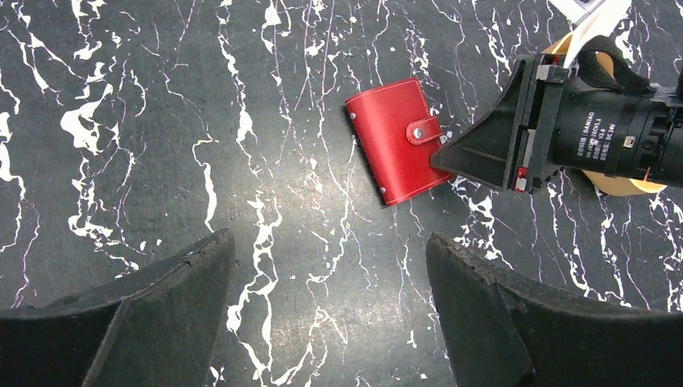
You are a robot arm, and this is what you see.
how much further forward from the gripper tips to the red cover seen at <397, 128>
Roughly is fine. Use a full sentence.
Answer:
The approach depth from the fingertips to the red cover seen at <397, 128> is about 0.17 m.
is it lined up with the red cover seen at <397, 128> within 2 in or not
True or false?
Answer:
false
